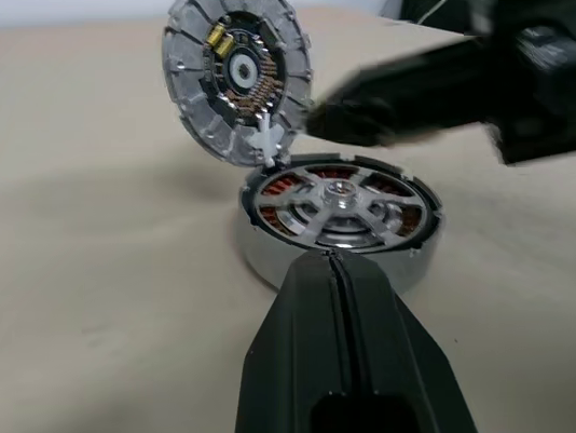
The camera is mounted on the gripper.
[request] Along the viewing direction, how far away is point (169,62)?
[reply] 178 millimeters.
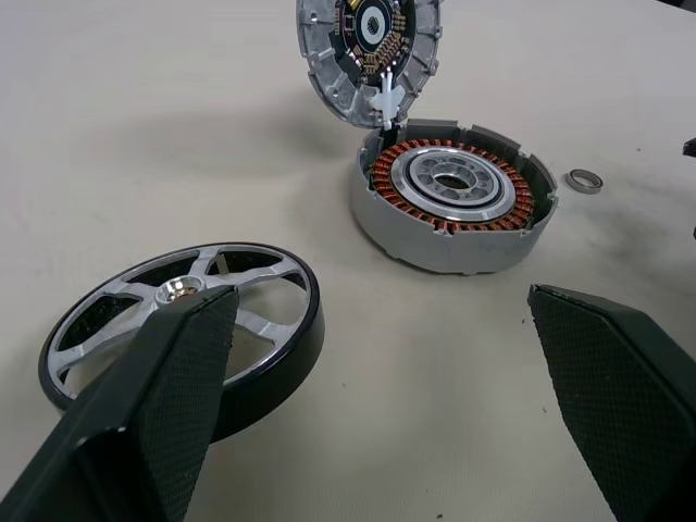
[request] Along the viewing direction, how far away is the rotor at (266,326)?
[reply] 120 millimeters.
